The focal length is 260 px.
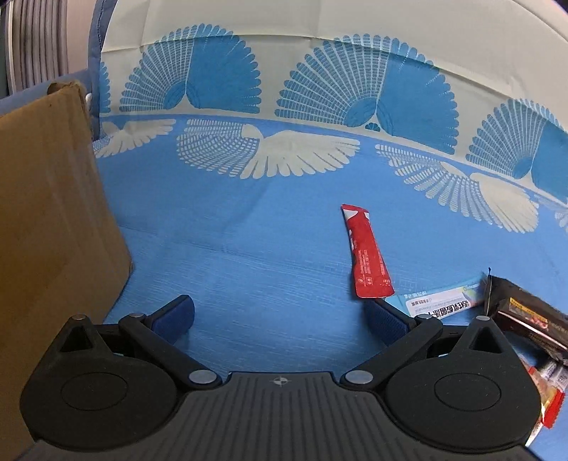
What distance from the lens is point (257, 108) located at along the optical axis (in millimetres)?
352

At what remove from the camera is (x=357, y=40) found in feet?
0.903

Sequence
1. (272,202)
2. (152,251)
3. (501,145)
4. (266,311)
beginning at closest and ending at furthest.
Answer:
(266,311) → (152,251) → (272,202) → (501,145)

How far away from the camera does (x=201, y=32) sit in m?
0.301

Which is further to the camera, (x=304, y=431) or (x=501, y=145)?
(x=501, y=145)

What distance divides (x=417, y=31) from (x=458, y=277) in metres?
0.332

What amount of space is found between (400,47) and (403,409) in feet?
1.298

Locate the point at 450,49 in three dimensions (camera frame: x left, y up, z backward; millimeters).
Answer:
(-235, 268, -245)

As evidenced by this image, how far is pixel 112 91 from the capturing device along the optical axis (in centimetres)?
35.1

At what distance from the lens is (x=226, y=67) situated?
32.7 cm

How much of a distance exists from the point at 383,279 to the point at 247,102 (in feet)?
1.042

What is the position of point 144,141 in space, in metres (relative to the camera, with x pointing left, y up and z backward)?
(0.210, 0.147, -0.339)

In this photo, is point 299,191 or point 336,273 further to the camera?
point 299,191

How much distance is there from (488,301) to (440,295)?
0.041 metres

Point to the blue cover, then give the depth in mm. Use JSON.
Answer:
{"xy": [249, 248], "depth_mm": 185}

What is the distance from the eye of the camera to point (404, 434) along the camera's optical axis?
0.120 ft

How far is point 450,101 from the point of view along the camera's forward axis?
281 mm

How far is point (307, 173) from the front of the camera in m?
0.272
